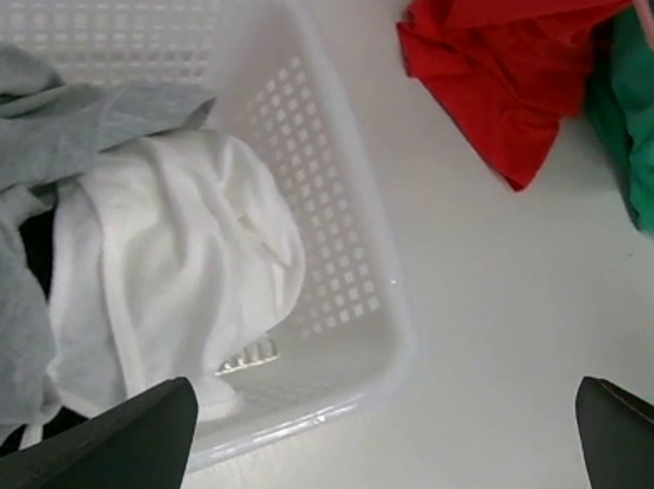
Which way must the camera pan, left or right, for the white garment seen at x=180, y=257 to leave the frame without ever passing the middle?
(A) left (B) right
Answer: B
A puck slides from the white garment seen at x=180, y=257 horizontally toward the left border of the image. Will it go over the image's central vertical line?
(A) no (B) yes
Answer: A
